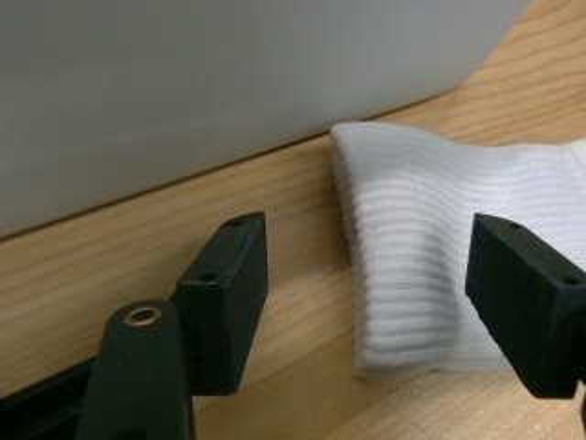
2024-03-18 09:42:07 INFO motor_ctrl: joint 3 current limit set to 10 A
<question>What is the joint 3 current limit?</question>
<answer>10 A</answer>
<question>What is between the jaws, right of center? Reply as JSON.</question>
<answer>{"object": "white ribbed fabric"}</answer>
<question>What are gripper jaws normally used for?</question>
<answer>Grasping and holding objects.</answer>
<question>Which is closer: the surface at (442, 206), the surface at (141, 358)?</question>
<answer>Between the surface at (141, 358) and the surface at (442, 206), the nearer to the camera turns out to be the surface at (141, 358).</answer>
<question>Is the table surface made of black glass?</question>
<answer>No, it looks like light wood.</answer>
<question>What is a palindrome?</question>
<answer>A palindrome is a word or phrase that reads the same forwards and backwards.</answer>
